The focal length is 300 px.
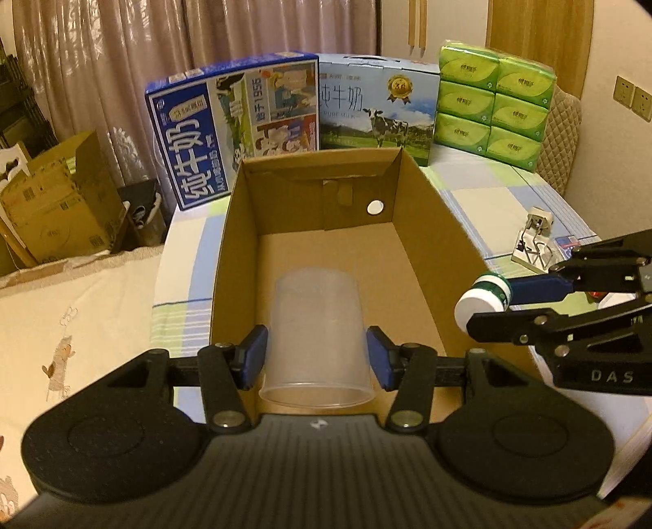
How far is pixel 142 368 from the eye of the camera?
7.9 centimetres

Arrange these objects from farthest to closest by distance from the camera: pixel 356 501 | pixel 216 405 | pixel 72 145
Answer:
1. pixel 72 145
2. pixel 216 405
3. pixel 356 501

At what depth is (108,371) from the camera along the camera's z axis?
0.55 metres

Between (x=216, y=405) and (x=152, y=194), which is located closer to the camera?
(x=216, y=405)

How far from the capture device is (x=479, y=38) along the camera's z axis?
570mm

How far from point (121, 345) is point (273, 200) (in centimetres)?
54.9

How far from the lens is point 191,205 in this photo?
1.624ft

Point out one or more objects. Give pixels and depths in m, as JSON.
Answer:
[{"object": "translucent cup", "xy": [316, 334], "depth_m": 0.133}, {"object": "cardboard box", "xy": [428, 228], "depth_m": 0.325}]

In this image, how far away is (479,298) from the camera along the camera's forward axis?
155 mm

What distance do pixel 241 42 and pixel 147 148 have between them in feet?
2.39

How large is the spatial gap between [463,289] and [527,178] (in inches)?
19.41

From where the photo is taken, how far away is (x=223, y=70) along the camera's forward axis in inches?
14.57

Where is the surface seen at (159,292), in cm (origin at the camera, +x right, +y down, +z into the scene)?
(-21.9, 4.8, 37.6)

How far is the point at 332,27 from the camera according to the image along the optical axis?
3.621ft

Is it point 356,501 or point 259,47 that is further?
point 259,47

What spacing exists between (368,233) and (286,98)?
0.844ft

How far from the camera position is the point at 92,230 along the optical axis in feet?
2.78

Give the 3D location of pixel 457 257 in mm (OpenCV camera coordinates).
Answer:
(130, 0, 264)
